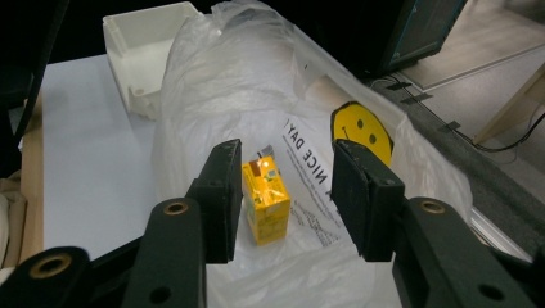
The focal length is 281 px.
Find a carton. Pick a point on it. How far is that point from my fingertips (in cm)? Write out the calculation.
Where the fingertips would meet: pixel (294, 170), depth ≈ 11.2 cm
Carton: pixel (265, 203), depth ≈ 29.6 cm
Forward = object depth - fingertip depth = 29.6 - 11.2 = 18.4 cm
Right of the fingertips ≈ -1.6 cm
Down from the fingertips ≈ 4.6 cm
Total distance = √(forward² + right² + down²) = √(18.4² + (-1.6)² + 4.6²) = 19.0 cm
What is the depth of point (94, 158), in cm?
46.1
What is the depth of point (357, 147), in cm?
9.5
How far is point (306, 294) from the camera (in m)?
0.337
